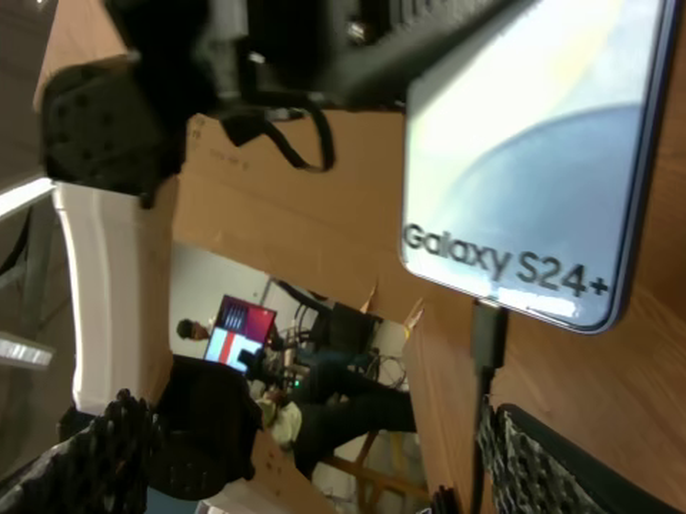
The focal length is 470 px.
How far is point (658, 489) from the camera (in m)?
0.351
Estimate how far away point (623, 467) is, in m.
0.384
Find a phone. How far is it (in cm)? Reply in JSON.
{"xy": [535, 107], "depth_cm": 11.8}
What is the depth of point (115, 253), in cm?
27.5
